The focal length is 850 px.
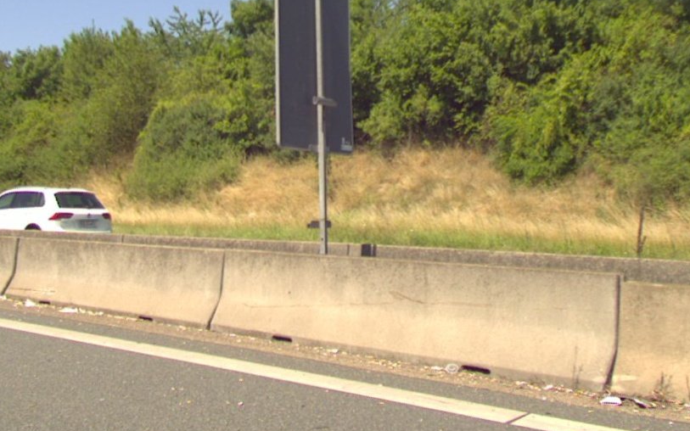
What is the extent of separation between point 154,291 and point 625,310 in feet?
16.5

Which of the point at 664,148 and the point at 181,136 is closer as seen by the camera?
the point at 664,148

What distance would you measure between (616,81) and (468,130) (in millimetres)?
6002

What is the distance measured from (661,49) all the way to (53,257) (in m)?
27.9

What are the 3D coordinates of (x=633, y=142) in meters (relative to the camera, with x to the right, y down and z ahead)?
(10.14, -2.53, 31.17)

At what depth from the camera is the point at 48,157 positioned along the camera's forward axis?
162 feet

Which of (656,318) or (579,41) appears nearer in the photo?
(656,318)

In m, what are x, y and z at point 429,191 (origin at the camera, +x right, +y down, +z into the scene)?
(3.30, -0.97, 34.46)

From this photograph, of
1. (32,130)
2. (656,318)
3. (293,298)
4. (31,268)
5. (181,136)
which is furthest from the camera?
(32,130)

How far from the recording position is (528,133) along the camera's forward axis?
33235 mm

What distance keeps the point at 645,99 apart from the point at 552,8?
527 centimetres

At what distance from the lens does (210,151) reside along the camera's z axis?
140ft

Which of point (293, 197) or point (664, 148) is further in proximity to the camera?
point (293, 197)

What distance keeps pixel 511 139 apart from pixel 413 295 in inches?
1085

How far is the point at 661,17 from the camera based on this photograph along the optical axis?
33.7 metres

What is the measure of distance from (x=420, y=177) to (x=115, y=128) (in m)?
19.6

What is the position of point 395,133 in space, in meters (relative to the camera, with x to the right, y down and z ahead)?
(2.14, -3.48, 37.17)

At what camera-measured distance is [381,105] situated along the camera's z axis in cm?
3805

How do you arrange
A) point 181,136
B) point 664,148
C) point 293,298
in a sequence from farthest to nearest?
1. point 181,136
2. point 664,148
3. point 293,298

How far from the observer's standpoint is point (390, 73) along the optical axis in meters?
37.3

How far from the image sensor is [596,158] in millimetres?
32148

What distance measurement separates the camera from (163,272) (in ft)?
30.0

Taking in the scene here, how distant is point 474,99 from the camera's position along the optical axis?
117ft
